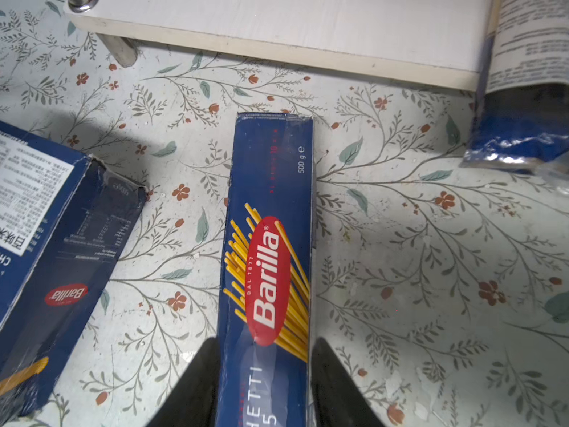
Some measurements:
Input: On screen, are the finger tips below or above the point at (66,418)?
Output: The finger tips appear above the point at (66,418) in the photo.
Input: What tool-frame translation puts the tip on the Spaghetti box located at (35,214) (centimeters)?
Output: It needs 15.7 centimetres to the left, 1.1 centimetres up and 9.0 centimetres forward.
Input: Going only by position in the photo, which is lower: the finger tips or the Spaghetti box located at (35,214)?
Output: In the photo, the finger tips appear lower than the Spaghetti box located at (35,214).
